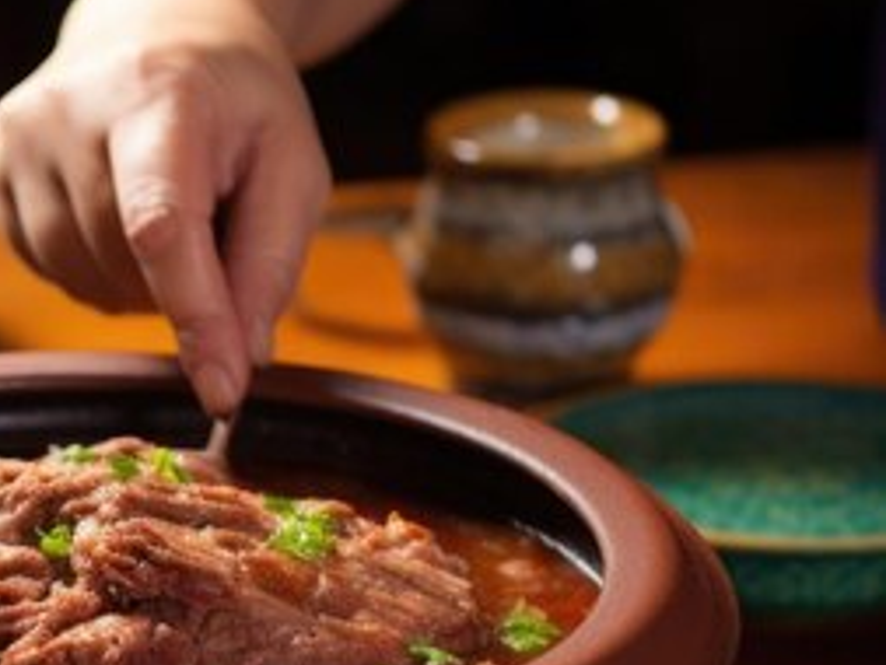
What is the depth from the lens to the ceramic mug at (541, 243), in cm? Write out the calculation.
Edge pixels: (541, 88), (541, 398)
Real span across the view ≈ 8.6 cm
Span in the image = 398 - 88 = 310 px
Focal length ≈ 5680 px
Distance = focal length × real span / span in the image = 5680 × 8.6 / 310 = 157.6 cm
